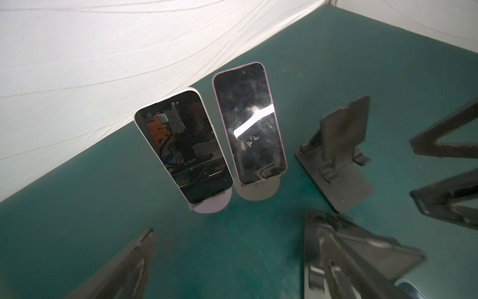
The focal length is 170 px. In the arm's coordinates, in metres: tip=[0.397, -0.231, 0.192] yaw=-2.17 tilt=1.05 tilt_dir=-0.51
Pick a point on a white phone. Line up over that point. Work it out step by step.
White phone: at (182, 147)
Where the gripper would land: (253, 251)
Offset right in the image ≈ -0.068 m
Offset up in the image ≈ 0.095 m
Image right, in the arm's axes = (cos(yaw), sin(yaw)) = (cos(-2.17), sin(-2.17)) = (-0.564, -0.826)
Image up, in the arm's axes = (-sin(yaw), cos(yaw)) = (0.826, -0.564)
Move = offset right × image right + offset up × image up = -0.068 × (-0.564, -0.826) + 0.095 × (0.826, -0.564) = (0.117, 0.003) m
New position = tip + move = (0.397, -0.231) + (0.117, 0.003) = (0.514, -0.228) m
Length of the move = √(0.117² + 0.003²) = 0.117 m
Lined up before moving (within 0.02 m)? 0.117 ≥ 0.02, so no
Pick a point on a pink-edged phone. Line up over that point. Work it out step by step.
Pink-edged phone: at (249, 126)
Where the gripper would land: (253, 251)
Offset right in the image ≈ 0.011 m, after correcting for the viewing angle (in raw pixels, the point is left of the landing spot)
Offset up in the image ≈ 0.131 m
Image right, in the arm's axes = (cos(yaw), sin(yaw)) = (cos(-2.17), sin(-2.17)) = (-0.564, -0.826)
Image up, in the arm's axes = (-sin(yaw), cos(yaw)) = (0.826, -0.564)
Move = offset right × image right + offset up × image up = 0.011 × (-0.564, -0.826) + 0.131 × (0.826, -0.564) = (0.102, -0.083) m
New position = tip + move = (0.397, -0.231) + (0.102, -0.083) = (0.499, -0.314) m
Length of the move = √(0.102² + (-0.083)²) = 0.132 m
Lined up before moving (within 0.02 m)? 0.132 ≥ 0.02, so no
